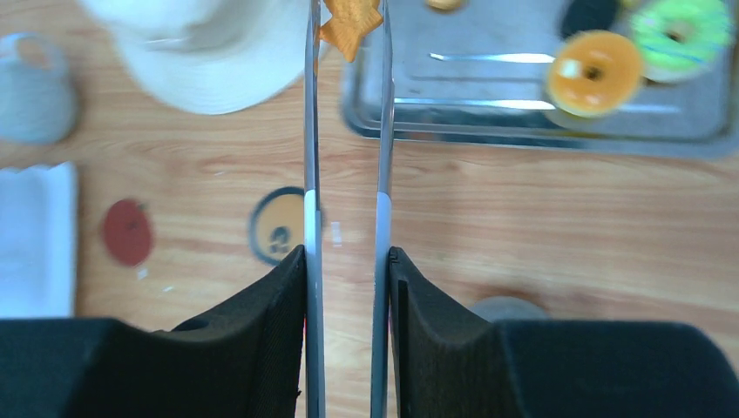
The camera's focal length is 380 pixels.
gripper aperture needed for the orange pastry at pixel column 593, row 77? Answer in a sentence.
Answer:
The width across the orange pastry at pixel column 593, row 77 works out to 6.8 cm.
the orange pastry at pixel column 593, row 77 or the tray at pixel column 473, row 58 nearer to camera
Answer in a sentence.
Answer:
In the comparison between the orange pastry at pixel column 593, row 77 and the tray at pixel column 473, row 58, the closer to the camera is the orange pastry.
Could you work out the distance between the tray at pixel column 473, row 58 and the orange pastry at pixel column 593, row 77? Answer in a sentence.
Answer:
As the crow flies, the tray at pixel column 473, row 58 to the orange pastry at pixel column 593, row 77 is 10.7 cm.
